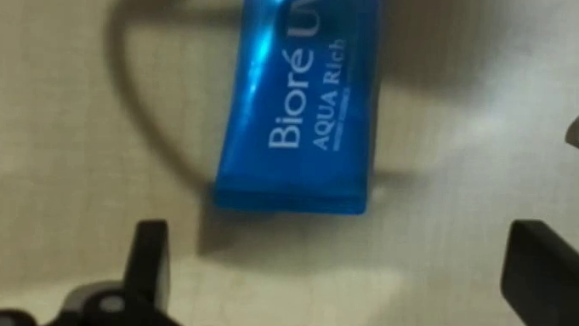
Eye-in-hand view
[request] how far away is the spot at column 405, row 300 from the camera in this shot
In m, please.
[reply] It's roughly 0.249 m from the lens.
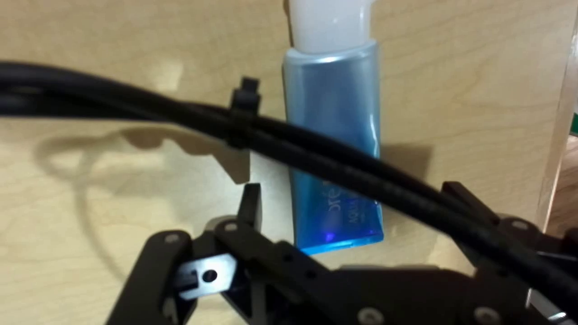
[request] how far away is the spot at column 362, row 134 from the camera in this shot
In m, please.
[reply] It's roughly 0.158 m from the lens.
